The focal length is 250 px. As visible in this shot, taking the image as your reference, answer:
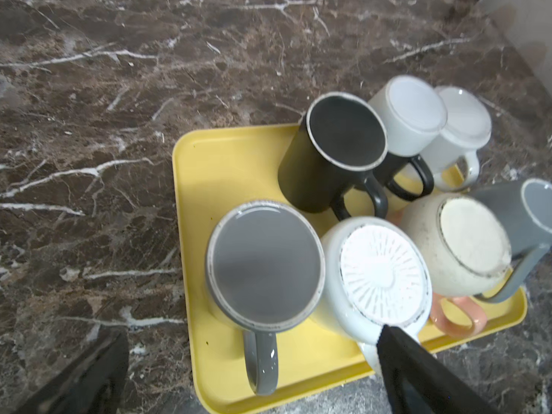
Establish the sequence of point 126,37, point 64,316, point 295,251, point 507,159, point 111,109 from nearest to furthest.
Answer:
point 295,251 < point 64,316 < point 111,109 < point 126,37 < point 507,159

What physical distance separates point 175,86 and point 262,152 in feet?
0.478

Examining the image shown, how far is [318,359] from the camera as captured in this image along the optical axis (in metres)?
0.251

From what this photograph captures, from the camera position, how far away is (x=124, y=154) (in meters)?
0.273

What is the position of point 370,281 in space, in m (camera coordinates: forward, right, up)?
(0.199, 0.070, -0.052)

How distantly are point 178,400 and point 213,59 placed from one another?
0.385 m

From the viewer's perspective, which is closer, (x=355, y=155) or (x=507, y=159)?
(x=355, y=155)

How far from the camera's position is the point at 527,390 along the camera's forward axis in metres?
0.301

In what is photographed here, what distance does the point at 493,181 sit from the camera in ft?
1.333

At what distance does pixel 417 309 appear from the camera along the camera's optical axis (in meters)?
0.199

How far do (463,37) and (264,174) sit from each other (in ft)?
1.749

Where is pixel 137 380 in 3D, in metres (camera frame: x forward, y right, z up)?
(0.208, -0.119, -0.139)

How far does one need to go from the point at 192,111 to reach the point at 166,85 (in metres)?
0.051

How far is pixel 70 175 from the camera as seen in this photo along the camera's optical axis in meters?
0.250

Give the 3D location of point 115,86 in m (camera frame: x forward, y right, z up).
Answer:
(0.301, -0.206, 0.144)

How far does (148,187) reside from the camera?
0.878 ft

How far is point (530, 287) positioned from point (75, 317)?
515mm

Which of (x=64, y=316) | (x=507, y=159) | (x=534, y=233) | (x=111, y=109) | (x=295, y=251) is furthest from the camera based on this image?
(x=507, y=159)

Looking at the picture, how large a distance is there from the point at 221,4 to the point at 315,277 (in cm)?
44.4

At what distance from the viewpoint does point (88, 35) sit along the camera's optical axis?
12.49 inches

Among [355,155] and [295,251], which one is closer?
[295,251]

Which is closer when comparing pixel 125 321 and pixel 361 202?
pixel 125 321

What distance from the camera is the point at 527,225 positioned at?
9.69 inches
